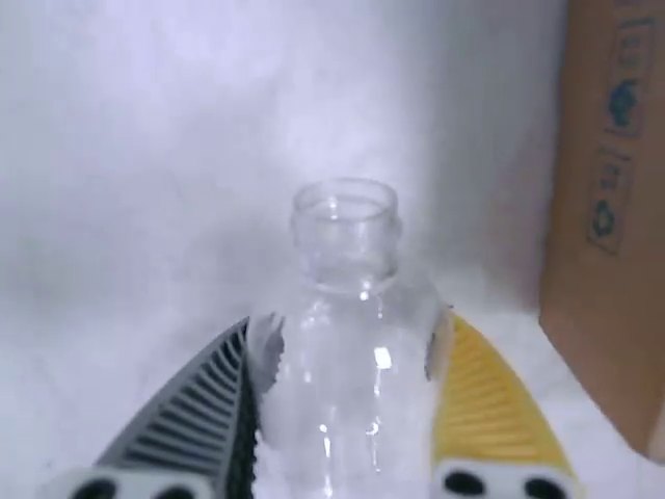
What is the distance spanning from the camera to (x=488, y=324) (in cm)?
13.6

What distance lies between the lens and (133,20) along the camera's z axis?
0.109m

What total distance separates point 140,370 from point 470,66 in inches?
4.83

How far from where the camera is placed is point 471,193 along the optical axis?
124 mm

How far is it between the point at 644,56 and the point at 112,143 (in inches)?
4.56

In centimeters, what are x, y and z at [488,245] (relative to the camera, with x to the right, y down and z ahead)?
(4.2, -0.1, 12.8)

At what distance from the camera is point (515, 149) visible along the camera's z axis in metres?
0.120

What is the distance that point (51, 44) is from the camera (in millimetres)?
111

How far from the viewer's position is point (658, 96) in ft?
0.254

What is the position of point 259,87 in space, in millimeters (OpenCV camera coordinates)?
(-18, -40, 114)

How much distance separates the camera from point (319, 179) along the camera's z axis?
12.2 centimetres

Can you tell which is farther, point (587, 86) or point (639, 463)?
point (639, 463)

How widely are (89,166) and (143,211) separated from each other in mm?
17

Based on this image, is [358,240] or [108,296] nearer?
[358,240]

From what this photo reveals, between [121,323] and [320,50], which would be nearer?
[320,50]

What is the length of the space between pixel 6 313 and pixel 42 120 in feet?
0.184

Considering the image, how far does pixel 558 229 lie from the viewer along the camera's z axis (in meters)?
0.118
